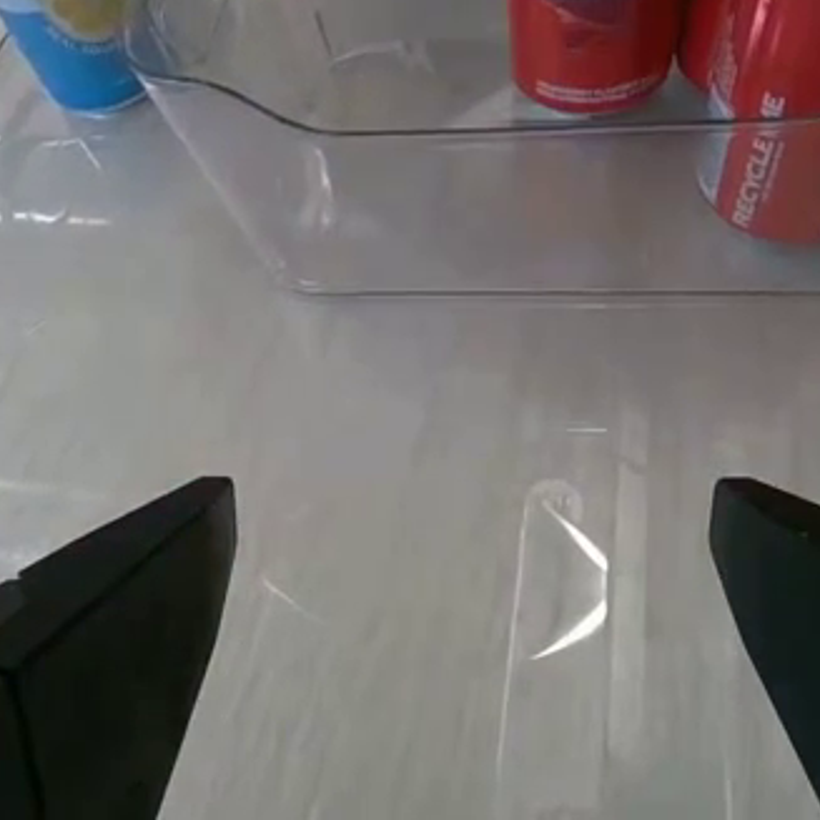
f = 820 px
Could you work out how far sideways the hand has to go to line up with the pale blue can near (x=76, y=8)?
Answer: Left 0.151 meters
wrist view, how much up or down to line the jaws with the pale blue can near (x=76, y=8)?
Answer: Up 0.084 meters
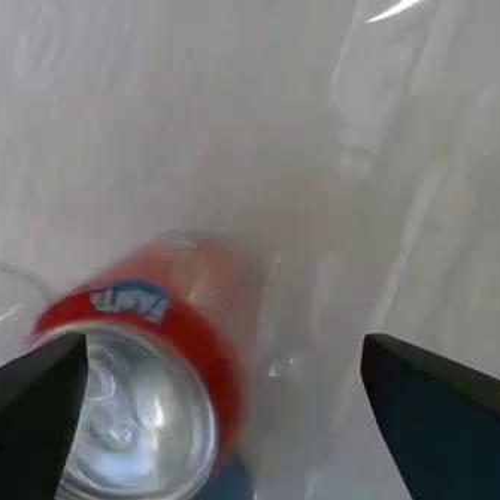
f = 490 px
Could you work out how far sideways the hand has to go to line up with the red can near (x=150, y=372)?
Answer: Left 0.019 meters
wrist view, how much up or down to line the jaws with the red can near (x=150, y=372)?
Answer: Down 0.005 meters
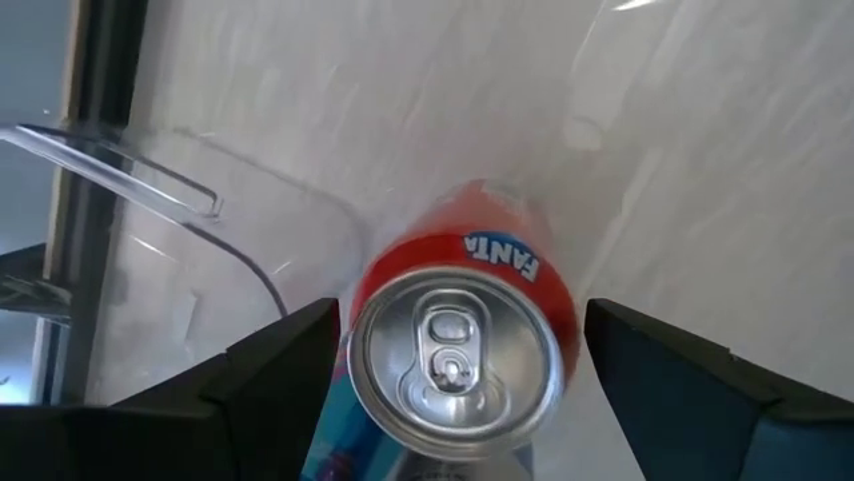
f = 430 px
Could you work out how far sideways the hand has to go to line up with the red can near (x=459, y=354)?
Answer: Left 0.003 meters
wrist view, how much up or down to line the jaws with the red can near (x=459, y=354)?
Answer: Down 0.001 meters
